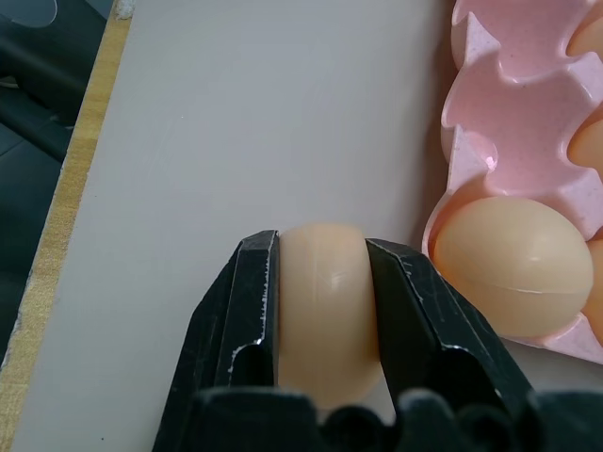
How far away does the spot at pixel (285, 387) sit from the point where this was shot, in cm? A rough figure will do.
8 centimeters
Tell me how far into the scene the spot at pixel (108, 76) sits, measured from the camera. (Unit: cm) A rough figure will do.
13 centimeters
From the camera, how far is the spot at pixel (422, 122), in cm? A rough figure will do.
15 centimeters
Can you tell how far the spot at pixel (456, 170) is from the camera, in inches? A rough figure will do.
4 inches
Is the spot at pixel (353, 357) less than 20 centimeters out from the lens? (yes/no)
yes
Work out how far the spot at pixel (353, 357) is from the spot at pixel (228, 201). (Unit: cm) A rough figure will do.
7 centimeters
